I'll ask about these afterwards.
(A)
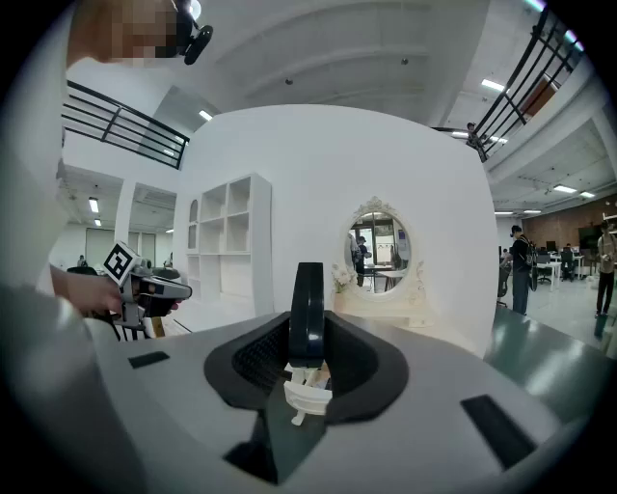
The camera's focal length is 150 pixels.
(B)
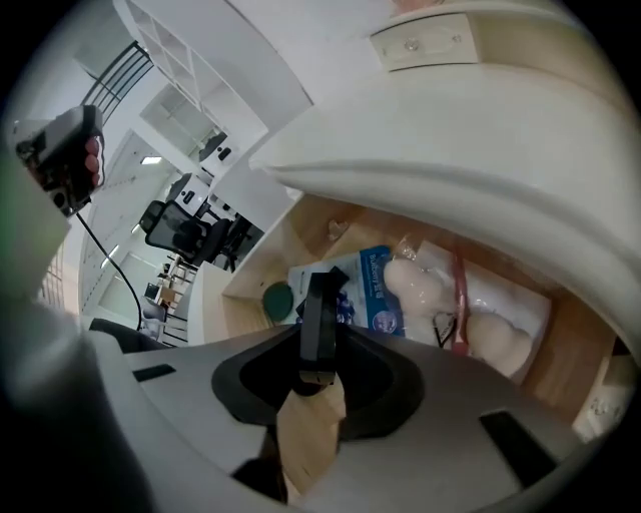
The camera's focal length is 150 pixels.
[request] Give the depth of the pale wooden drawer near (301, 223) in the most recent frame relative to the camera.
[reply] 20.0 cm
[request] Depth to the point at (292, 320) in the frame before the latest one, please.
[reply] 8.6 cm
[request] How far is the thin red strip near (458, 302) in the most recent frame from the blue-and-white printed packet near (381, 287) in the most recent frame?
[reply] 7.9 cm
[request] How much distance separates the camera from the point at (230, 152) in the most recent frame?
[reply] 137.6 cm
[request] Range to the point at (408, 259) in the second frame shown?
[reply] 14.9 cm
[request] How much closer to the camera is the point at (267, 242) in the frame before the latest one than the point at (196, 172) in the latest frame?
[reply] 53.7 cm
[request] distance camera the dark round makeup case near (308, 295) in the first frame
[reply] 9.7 cm
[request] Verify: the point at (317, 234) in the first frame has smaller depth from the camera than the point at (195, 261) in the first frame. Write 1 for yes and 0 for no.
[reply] 1
